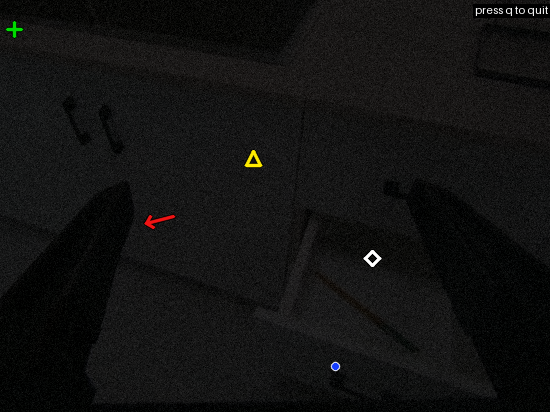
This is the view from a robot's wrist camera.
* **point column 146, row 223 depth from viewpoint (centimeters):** 88.4
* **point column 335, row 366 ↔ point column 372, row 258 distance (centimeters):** 29.3
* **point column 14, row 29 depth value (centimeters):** 60.9
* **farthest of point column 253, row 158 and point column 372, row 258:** point column 372, row 258
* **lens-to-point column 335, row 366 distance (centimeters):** 58.8
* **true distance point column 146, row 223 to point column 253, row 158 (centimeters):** 39.7
